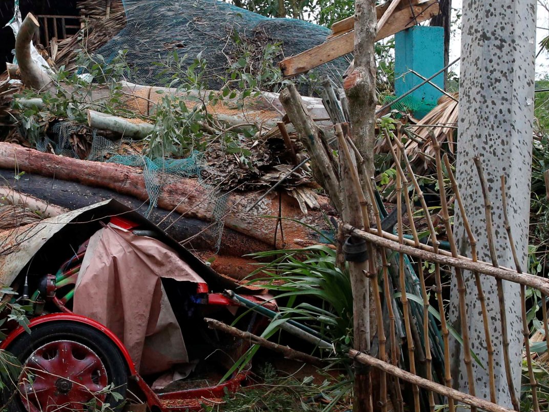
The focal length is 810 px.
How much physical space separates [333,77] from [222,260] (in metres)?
3.55

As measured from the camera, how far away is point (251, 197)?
5.39m

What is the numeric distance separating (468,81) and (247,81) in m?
3.43

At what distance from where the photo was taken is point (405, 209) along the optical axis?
411cm

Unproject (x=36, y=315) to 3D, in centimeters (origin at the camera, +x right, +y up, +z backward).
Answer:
(-135, -63, -447)

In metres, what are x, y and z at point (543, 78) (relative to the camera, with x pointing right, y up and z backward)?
(4.69, 2.26, -15.58)

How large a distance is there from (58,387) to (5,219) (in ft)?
4.10

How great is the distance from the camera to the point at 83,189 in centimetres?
538

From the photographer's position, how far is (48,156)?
5518 millimetres

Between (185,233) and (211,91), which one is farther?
(211,91)

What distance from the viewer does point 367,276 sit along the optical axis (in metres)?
3.53

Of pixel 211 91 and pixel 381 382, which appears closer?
pixel 381 382

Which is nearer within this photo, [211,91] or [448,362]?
[448,362]

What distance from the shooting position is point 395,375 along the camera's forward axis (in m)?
3.44

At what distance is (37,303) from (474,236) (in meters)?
2.31

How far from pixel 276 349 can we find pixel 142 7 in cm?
577

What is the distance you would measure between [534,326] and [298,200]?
1560 mm

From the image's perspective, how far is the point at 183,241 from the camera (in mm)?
5235

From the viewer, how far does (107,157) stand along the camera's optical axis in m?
6.49

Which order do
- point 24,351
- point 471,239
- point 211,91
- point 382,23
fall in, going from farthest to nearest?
point 211,91 > point 382,23 > point 24,351 > point 471,239

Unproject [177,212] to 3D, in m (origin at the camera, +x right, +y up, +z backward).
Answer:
(-0.64, -0.05, -5.32)

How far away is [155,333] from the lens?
4.61 m

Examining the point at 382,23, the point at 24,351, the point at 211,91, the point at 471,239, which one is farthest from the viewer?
the point at 211,91
